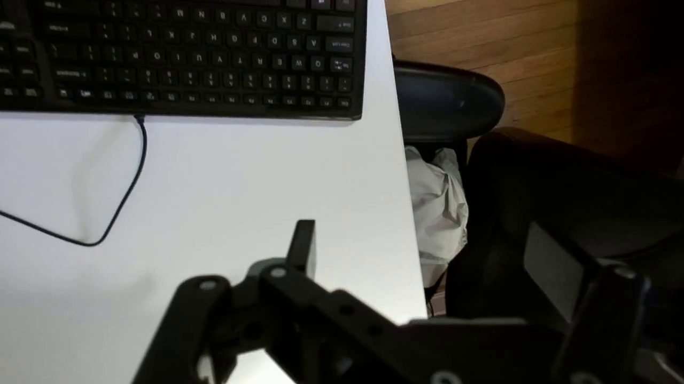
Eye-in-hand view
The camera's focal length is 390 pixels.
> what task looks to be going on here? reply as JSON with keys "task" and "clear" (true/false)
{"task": "no obvious task, the gripper is open and not holding anything", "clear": false}
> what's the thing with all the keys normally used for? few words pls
typing on a computer
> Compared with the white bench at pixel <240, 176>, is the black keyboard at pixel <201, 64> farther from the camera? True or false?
False
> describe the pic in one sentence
A black open gripper hangs over the edge of a white table with an upside-down black keyboard and its cord on it, next to a black chair on a wood floor.
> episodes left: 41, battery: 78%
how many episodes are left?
There are 41 episodes left.
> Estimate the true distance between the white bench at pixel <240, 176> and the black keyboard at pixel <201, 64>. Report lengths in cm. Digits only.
12.4
